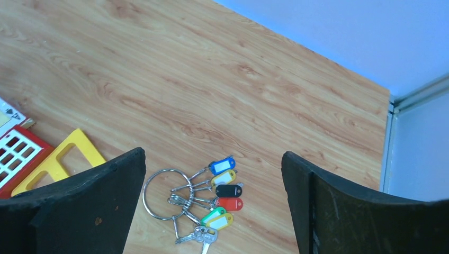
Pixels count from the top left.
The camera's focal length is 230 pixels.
1. To grab the silver key at pixel x=210, y=233, do I steer left or right?
Left
2. Is the gripper going to be short of the blue tag at pixel x=223, y=165 even after moving 32 centimeters in the direction it points? Reply YES or NO.
NO
3. How far ahead, along the approach direction, is the silver key at pixel x=210, y=233 from the gripper fingers in cm?
~2.2 centimeters
